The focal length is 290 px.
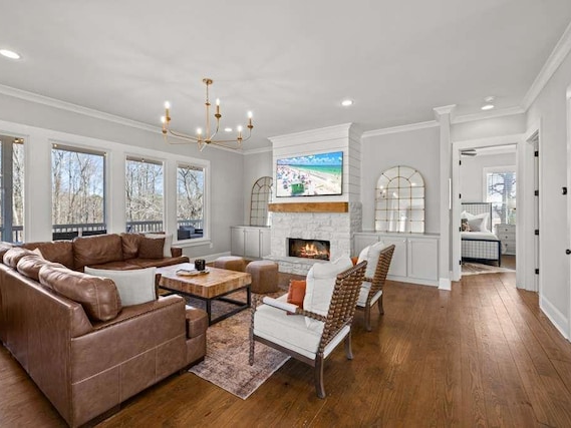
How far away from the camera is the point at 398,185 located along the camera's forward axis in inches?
226

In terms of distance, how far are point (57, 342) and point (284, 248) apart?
4.79m

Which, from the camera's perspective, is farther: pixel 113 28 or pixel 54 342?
pixel 113 28

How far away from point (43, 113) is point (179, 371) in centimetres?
426

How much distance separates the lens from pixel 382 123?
17.8 feet

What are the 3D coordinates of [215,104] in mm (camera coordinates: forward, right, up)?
(4360, -1081, 1677)

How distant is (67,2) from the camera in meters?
2.16

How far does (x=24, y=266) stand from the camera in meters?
2.18

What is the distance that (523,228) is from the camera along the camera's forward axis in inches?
186

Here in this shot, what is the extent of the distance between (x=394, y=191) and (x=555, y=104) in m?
2.73

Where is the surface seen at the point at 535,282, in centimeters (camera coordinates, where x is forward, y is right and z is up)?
(461, 387, -106)

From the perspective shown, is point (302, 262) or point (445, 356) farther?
point (302, 262)

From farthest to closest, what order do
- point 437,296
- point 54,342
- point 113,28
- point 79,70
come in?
1. point 437,296
2. point 79,70
3. point 113,28
4. point 54,342

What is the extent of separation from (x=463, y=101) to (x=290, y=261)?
13.0 ft

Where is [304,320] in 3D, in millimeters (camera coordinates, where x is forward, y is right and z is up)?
(2173, 141, -801)

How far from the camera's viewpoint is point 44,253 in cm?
374

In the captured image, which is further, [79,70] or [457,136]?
[457,136]

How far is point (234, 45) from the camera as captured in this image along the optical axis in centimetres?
280

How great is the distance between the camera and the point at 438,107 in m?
4.58

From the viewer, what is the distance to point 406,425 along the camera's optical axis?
1.78 metres

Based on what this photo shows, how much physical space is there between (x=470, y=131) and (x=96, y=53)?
5572 mm

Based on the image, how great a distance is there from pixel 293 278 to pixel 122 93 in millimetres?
4046

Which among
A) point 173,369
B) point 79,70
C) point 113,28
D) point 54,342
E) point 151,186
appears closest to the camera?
point 54,342
